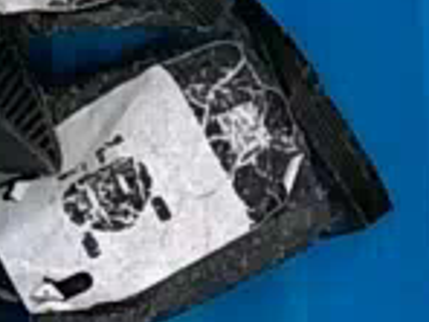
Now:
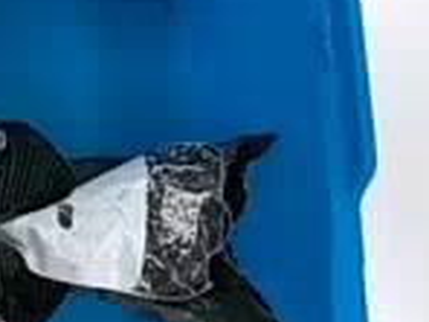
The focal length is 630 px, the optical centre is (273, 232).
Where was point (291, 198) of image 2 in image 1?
[386, 107]
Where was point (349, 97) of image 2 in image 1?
out of view
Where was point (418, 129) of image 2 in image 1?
out of view
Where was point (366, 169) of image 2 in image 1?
out of view
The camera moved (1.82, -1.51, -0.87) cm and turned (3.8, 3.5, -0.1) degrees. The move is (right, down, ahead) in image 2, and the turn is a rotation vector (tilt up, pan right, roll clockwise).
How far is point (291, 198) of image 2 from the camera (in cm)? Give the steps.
Same point in image 1: (386, 107)
Lens distortion: small
Without the rotation = (386, 107) rotated by (-3.8, -3.5, 0.1) degrees = (346, 151)
Shift in x = 346 − 291 = 55 px
Pixels from centre = 346 − 273 = 73 px
Depth = (focal length × move right − pixels from centre × move ahead) ÷ shift = (630 × 1.82 − 73 × (-0.87)) ÷ 55 = (1146.6 − (-63.51)) ÷ 55 = 1210.11 ÷ 55 = 22.0 cm
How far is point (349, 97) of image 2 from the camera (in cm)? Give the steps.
Same point in image 1: out of view, so can't triangulate
Depth by eye ≈ 20.7 cm
